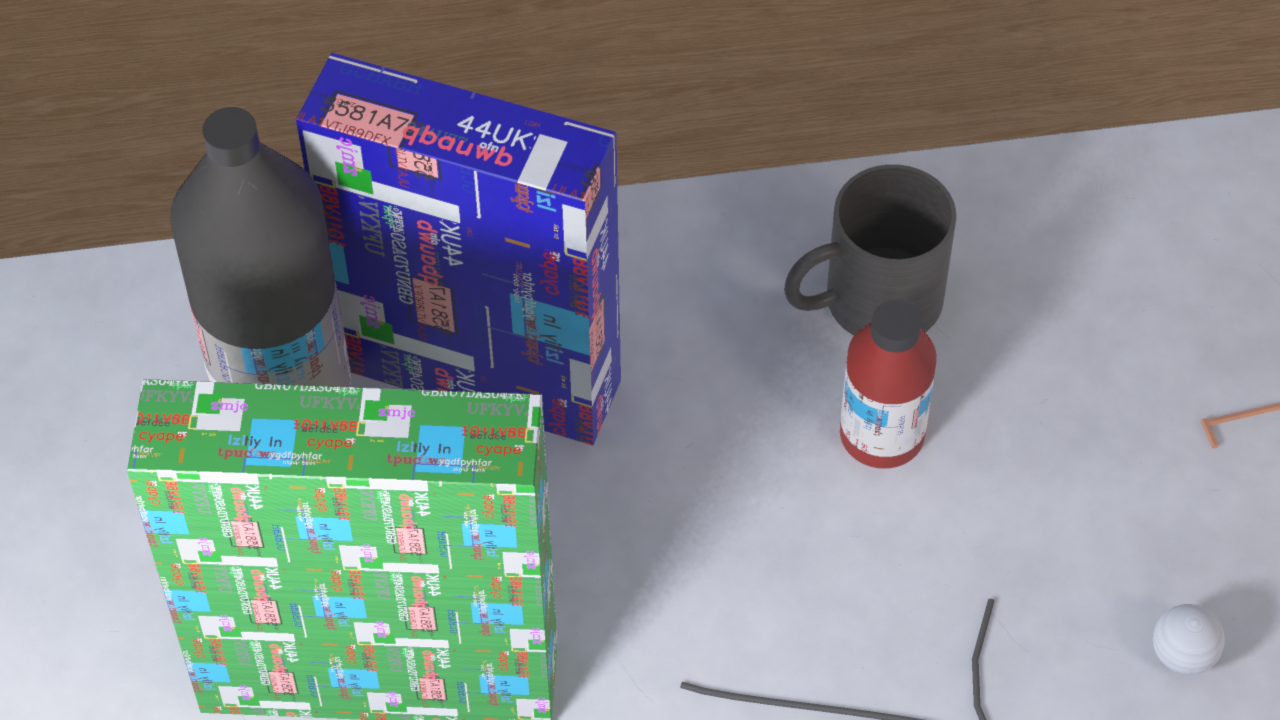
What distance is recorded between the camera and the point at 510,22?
308.0cm

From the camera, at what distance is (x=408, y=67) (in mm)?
3047

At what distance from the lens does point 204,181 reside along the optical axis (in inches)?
62.65

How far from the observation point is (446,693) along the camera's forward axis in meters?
1.677

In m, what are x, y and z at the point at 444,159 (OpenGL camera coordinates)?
(-0.111, 0.114, -1.612)

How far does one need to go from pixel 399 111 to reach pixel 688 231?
1.093 feet

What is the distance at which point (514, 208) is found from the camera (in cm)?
162.6

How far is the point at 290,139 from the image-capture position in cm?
299.4

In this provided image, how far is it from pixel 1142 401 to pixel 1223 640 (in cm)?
19.3

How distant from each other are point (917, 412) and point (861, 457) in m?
0.061

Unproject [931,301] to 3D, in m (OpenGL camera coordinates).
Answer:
(0.189, 0.038, -1.836)

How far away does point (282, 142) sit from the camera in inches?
117.80

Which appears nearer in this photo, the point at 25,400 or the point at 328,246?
the point at 328,246

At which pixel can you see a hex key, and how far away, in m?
[1232,417], 1.823 m

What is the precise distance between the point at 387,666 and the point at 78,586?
0.772ft

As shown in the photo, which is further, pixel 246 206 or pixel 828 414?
pixel 828 414

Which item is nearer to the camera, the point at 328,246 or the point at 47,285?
the point at 328,246

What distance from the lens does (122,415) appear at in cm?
183.3
